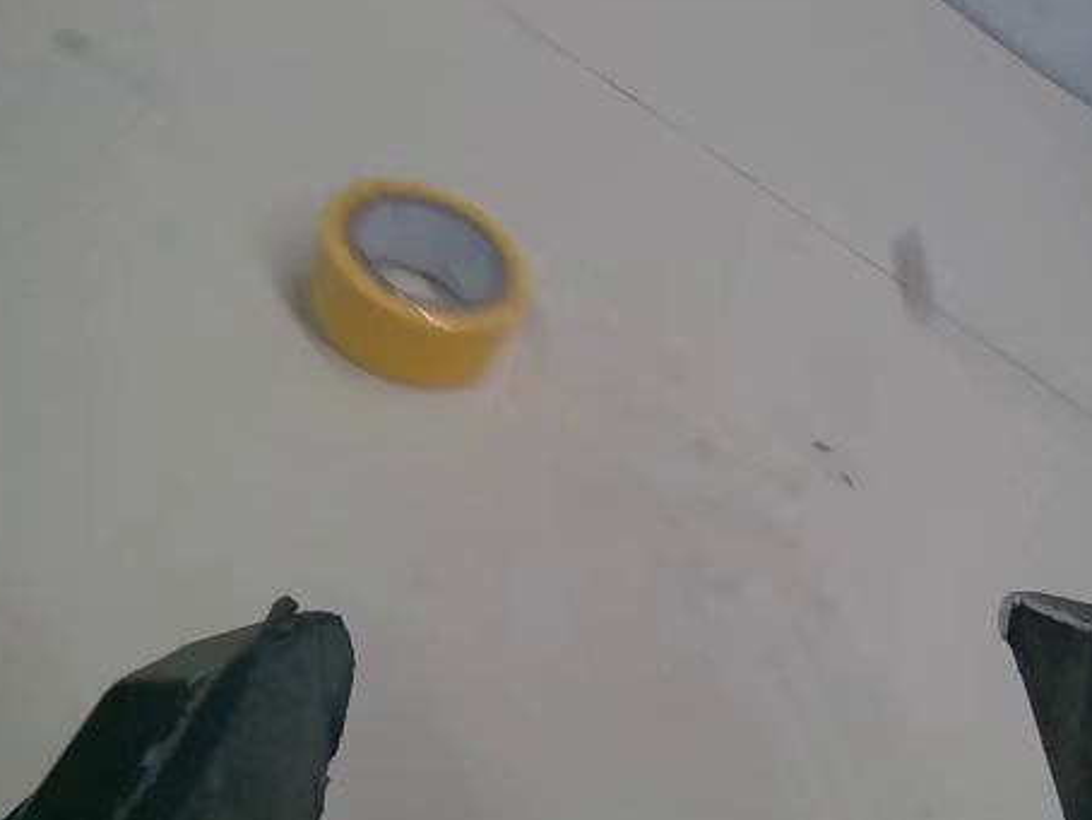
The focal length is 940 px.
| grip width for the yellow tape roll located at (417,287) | 4.3cm. |
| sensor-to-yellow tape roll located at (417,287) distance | 21.5cm. |
